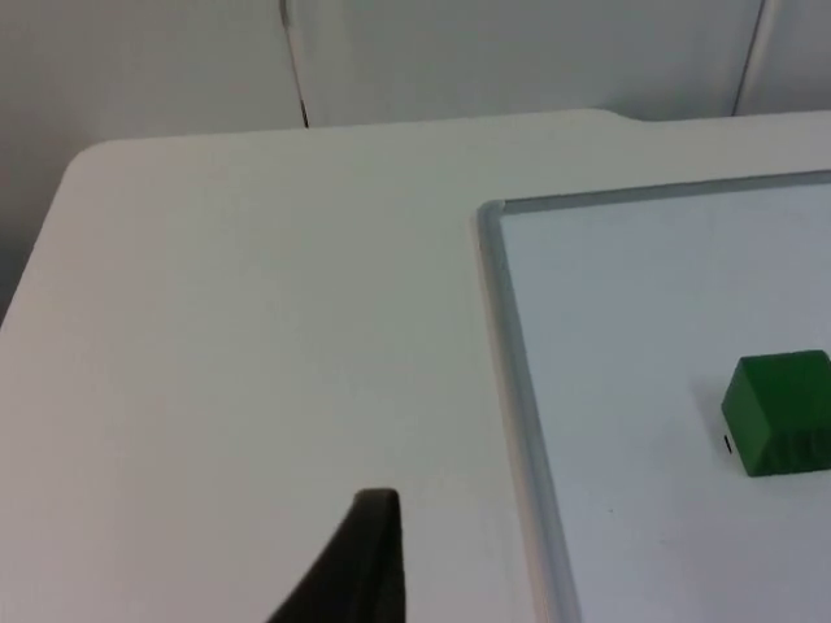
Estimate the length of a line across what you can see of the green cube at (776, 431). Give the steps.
Real size ≈ 6.6 cm
Edges: (776, 354), (776, 473)
Size in pixels = 473 - 354 = 119 px
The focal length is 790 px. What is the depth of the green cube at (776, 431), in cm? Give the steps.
Depth = focal length * real size / size in pixels = 790 * 6.6 / 119 = 43.8 cm
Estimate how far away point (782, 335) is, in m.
0.52
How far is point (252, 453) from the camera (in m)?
0.48
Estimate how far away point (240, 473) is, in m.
0.47
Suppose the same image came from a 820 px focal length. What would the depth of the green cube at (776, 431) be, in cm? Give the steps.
Depth = focal length * real size / size in pixels = 820 * 6.6 / 119 = 45.5 cm
